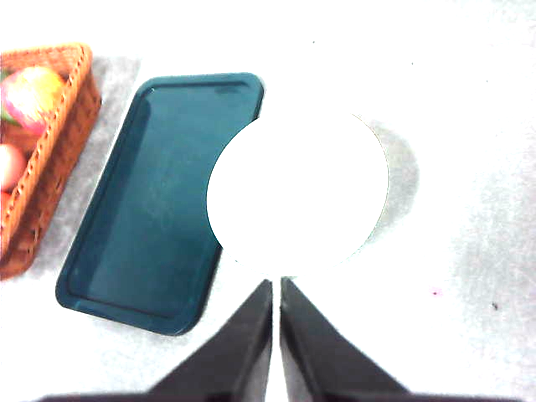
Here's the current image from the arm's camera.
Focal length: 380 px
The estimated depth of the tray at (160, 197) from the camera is 37.9 cm.
